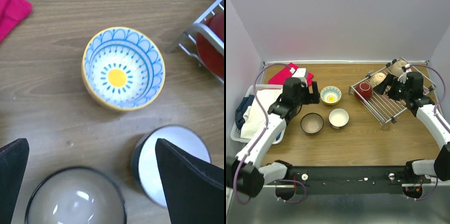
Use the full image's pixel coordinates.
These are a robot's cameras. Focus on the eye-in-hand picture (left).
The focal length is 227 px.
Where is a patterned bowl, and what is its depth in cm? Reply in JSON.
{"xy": [122, 68], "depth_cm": 36.4}
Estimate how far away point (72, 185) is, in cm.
33.2
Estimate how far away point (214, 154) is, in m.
0.396
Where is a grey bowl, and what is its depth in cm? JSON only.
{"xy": [75, 211], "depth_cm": 33.2}
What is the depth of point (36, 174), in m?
0.333
